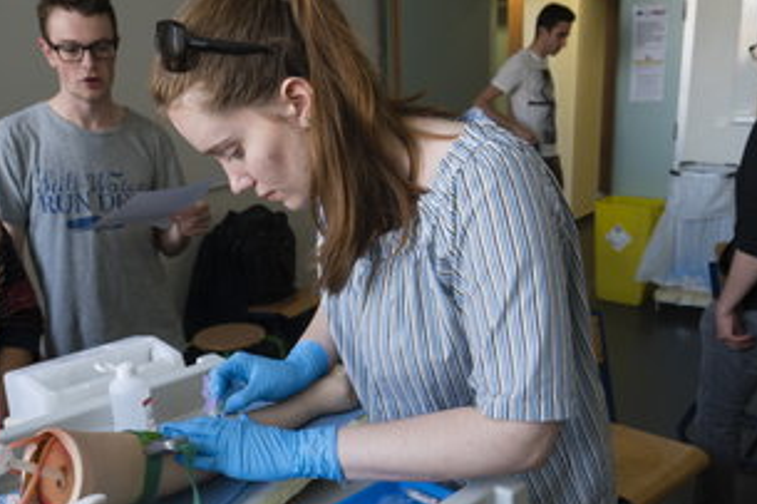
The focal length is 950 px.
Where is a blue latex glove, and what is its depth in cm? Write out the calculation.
Pixel: (259, 448)
Endpoints: (162, 435), (338, 463)
Span in pixels = √((338 - 162)² + (463 - 435)²) = 178 px
Actual span ≈ 21.9 cm
Depth = focal length · actual span / span in pixels = 950 · 21.9 / 178 = 116.9 cm
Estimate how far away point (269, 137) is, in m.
1.161
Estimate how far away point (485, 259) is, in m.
1.083
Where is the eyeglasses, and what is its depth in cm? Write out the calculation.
Pixel: (194, 45)
Endpoints: (157, 45), (271, 50)
Span in pixels = √((271 - 157)² + (50 - 45)²) = 114 px
Actual span ≈ 13.2 cm
Depth = focal length · actual span / span in pixels = 950 · 13.2 / 114 = 110.0 cm
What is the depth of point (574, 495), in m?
1.311
